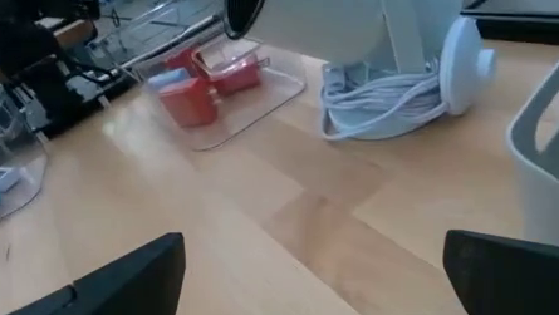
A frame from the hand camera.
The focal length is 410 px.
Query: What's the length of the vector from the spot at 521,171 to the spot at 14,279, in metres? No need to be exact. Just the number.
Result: 0.40
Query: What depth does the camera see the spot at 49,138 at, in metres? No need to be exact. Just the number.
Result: 0.63
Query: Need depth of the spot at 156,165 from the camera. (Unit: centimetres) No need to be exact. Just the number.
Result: 43
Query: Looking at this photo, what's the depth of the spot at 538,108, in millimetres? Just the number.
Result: 175
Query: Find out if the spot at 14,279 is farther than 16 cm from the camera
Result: yes
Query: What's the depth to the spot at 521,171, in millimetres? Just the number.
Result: 155
